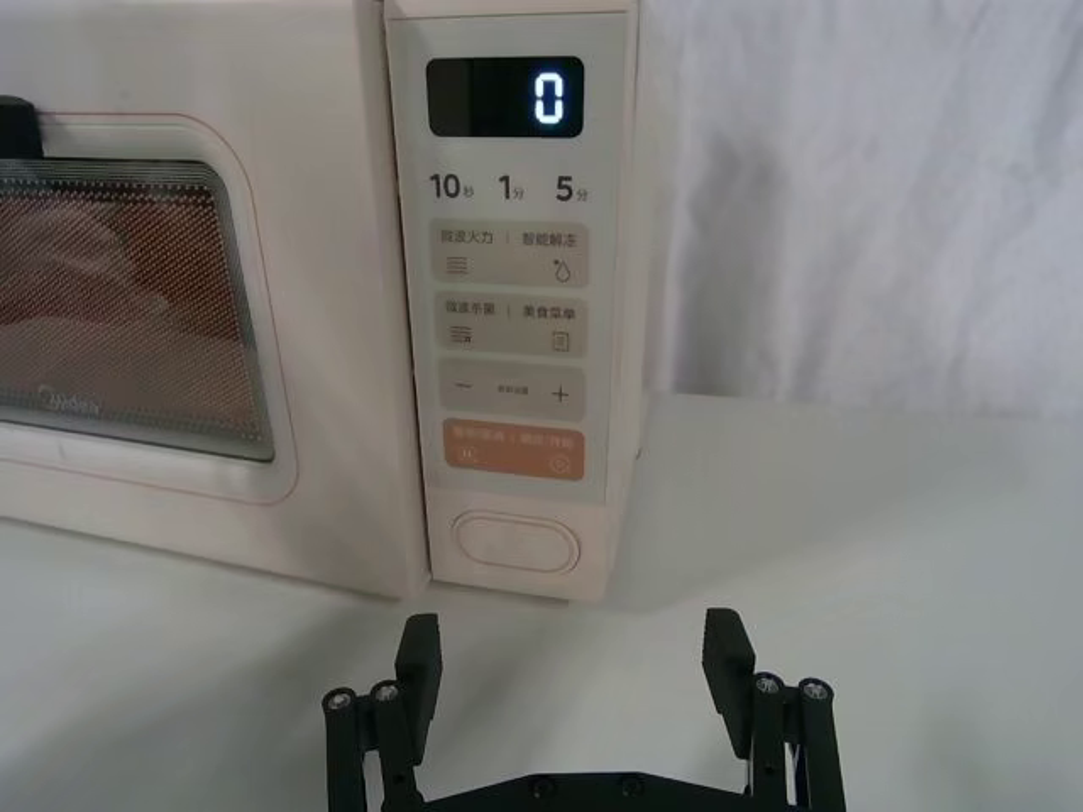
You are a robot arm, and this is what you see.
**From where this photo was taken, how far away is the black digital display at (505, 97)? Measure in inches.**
8.4 in

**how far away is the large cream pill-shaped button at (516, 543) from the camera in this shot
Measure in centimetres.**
29.0 cm

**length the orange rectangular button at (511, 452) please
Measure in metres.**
0.059 m

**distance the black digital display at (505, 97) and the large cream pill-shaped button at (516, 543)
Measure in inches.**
6.9 in

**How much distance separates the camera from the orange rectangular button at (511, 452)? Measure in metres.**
0.270 m

